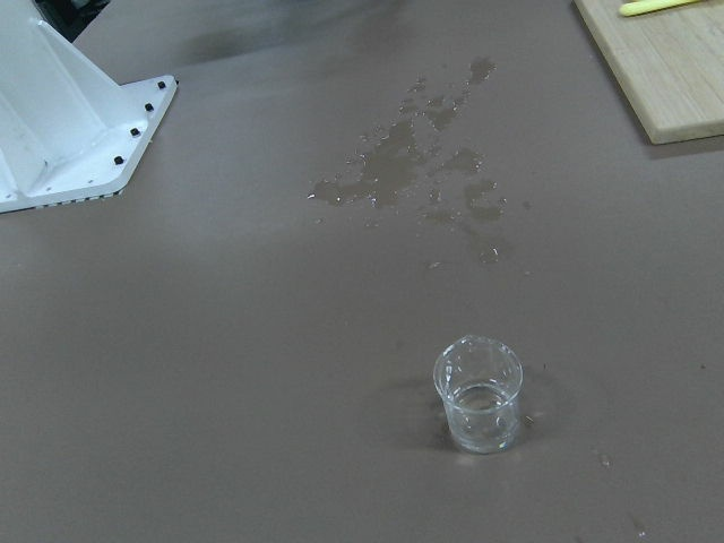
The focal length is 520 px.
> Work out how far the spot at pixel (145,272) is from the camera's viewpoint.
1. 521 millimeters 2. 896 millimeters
1. 521 millimeters
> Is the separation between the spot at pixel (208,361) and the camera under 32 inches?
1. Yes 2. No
1. Yes
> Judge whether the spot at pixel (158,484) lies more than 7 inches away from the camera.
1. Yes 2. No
1. Yes
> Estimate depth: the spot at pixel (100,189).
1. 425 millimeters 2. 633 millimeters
2. 633 millimeters
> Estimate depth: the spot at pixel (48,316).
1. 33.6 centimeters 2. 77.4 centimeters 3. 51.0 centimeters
3. 51.0 centimeters
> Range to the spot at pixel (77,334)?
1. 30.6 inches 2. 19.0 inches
2. 19.0 inches
